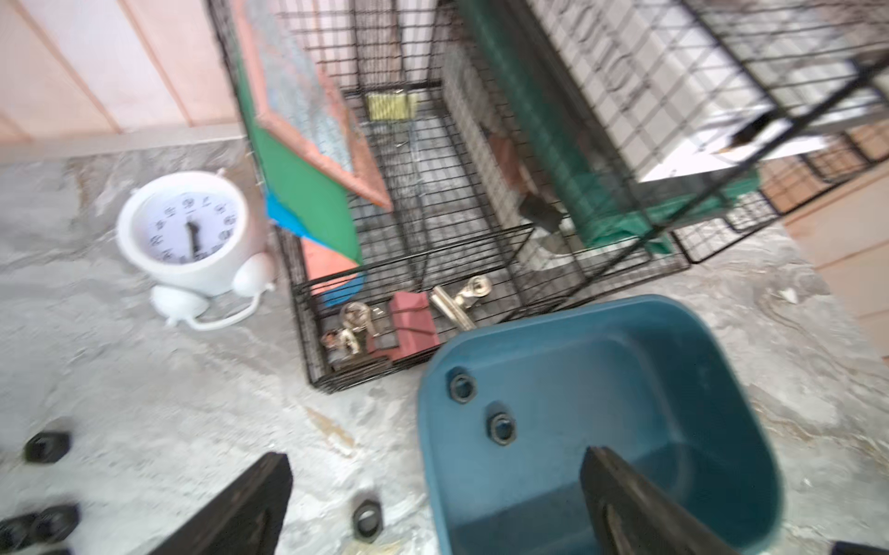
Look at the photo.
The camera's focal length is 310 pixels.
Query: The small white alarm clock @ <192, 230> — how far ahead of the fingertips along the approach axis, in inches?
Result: 6.6 inches
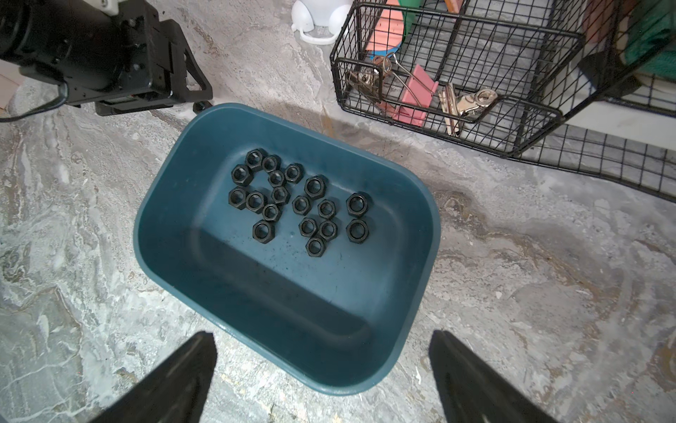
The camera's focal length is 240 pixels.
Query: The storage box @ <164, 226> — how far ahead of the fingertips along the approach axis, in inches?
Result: 5.5 inches
